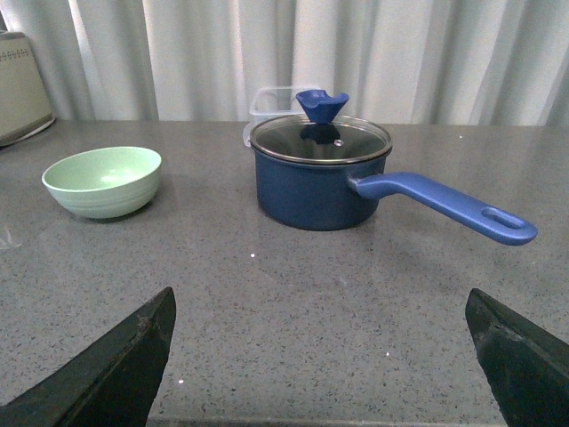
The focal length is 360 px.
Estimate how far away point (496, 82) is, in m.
0.769
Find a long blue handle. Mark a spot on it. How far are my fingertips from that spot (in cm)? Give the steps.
Where the fingertips would meet: at (312, 297), depth: about 10.0 cm
Long blue handle: at (444, 205), depth: about 27.8 cm
Ahead = object depth - fingertip depth = 27.8 - 10.0 = 17.8 cm
Right of the fingertips: about 11.8 cm
Down from the fingertips: about -3.3 cm
Total distance = sqrt(ahead^2 + right^2 + down^2) = sqrt(17.8^2 + 11.8^2 + (-3.3)^2) = 21.6 cm
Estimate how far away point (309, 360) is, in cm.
26.5
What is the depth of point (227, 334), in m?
0.287
